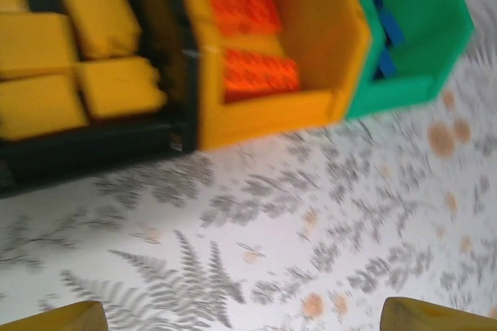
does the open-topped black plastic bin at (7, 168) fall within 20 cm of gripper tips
yes

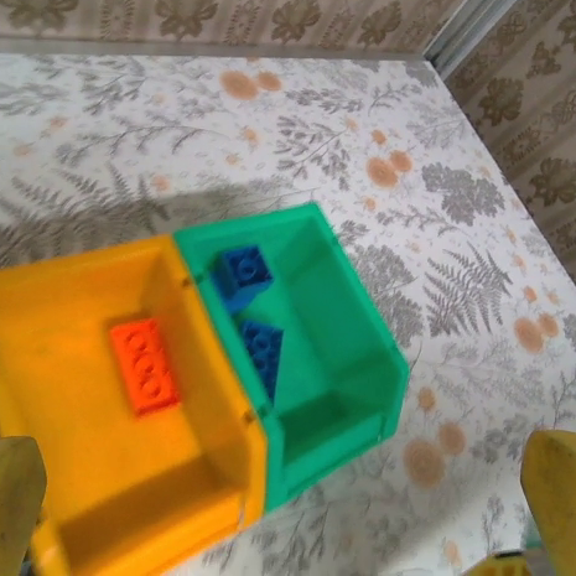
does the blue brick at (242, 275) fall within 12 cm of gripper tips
no

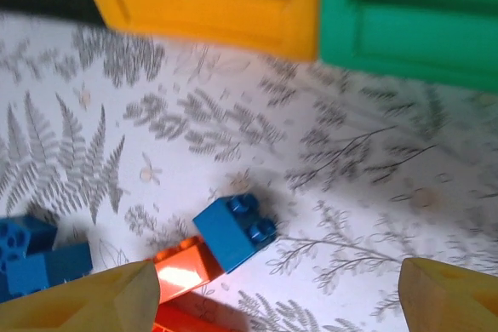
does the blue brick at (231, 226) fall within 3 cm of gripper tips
no

